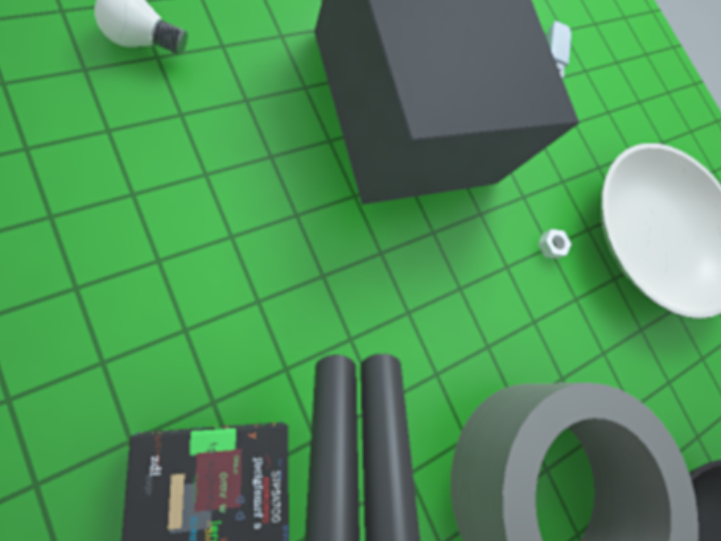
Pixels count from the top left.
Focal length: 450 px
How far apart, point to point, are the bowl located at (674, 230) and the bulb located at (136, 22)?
37.1cm

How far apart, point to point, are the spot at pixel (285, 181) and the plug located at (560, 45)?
23.9cm

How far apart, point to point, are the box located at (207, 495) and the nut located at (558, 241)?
24.8cm

